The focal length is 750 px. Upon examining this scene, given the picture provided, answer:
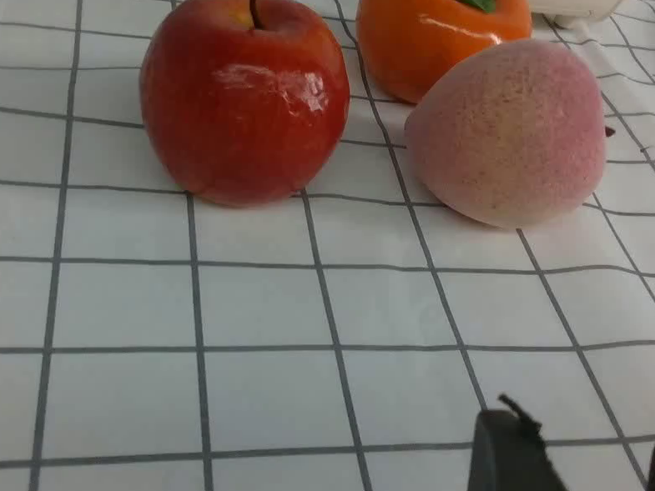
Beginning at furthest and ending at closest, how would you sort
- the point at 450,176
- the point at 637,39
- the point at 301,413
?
the point at 637,39 > the point at 450,176 > the point at 301,413

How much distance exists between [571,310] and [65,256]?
0.187 metres

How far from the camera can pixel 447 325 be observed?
0.269 meters

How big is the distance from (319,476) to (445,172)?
0.443ft

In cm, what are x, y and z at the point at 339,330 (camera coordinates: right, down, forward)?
(0.4, 2.9, 25.5)

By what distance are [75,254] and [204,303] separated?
4.7 cm

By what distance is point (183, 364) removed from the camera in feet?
0.753

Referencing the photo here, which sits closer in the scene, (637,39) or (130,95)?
(130,95)

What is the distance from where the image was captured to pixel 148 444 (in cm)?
20.7

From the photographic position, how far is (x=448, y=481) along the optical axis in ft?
0.732

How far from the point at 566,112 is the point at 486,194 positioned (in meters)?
0.041

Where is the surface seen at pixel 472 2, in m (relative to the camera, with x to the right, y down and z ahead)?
(0.067, -0.112, 0.355)

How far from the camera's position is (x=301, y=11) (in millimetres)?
278

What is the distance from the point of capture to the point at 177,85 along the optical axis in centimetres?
25.4

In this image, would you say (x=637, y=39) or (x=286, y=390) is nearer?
(x=286, y=390)

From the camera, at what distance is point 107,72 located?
1.121 feet

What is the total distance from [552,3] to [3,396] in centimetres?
37.1

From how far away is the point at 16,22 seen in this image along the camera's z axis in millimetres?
357

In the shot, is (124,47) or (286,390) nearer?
(286,390)

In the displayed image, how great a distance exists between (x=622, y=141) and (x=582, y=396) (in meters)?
0.191

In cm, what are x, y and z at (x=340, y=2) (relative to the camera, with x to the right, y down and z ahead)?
(0.8, -14.5, 45.7)

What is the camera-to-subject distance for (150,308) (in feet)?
0.799

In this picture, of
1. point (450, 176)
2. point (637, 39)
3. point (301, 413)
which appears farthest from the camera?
point (637, 39)
